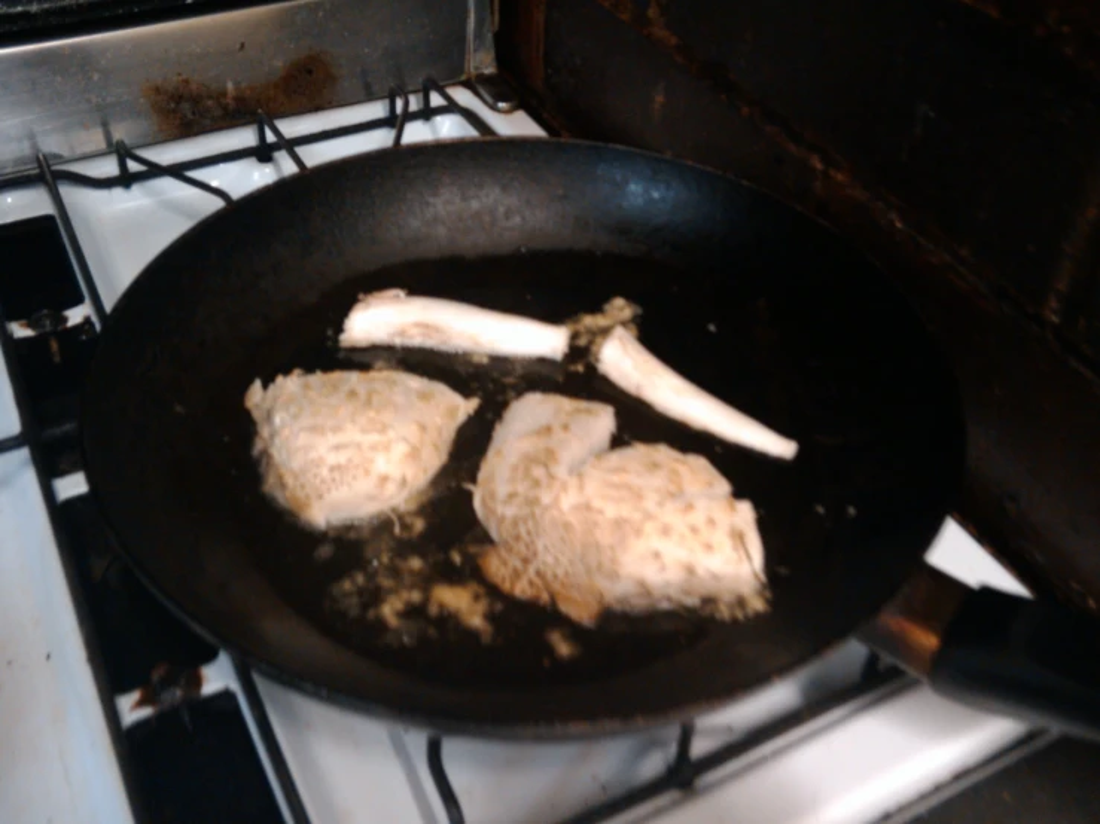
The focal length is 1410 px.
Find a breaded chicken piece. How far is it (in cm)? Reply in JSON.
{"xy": [611, 518], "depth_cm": 45.1}
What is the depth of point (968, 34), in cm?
45.1
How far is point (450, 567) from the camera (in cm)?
45.1
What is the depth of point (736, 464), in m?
0.48
